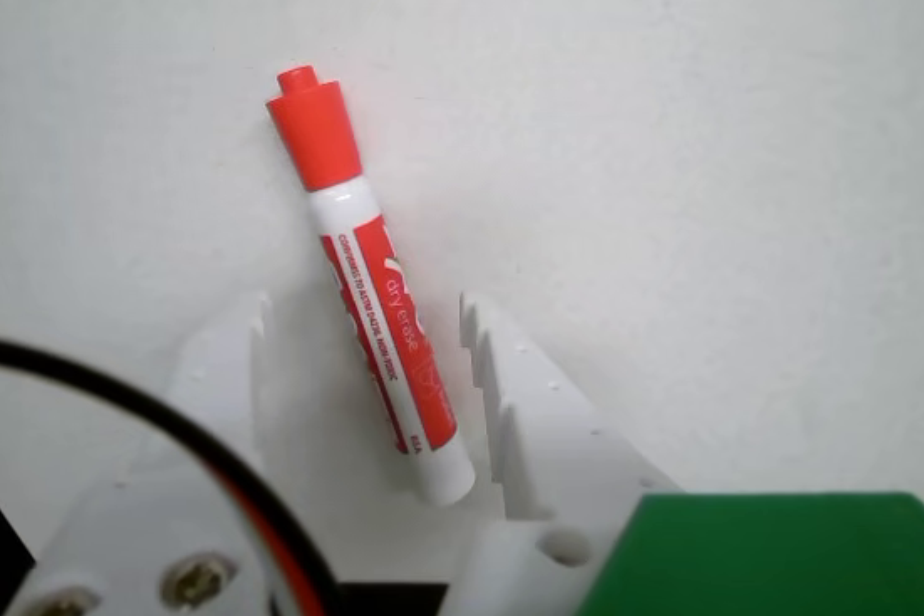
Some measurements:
- From the image, estimate how long the marker really is. Reply in plain English.
- close to 12.2 cm
- How wide is the marker, so I know how far to open the claw? Reply in plain English.
- Somewhere near 1.7 cm.
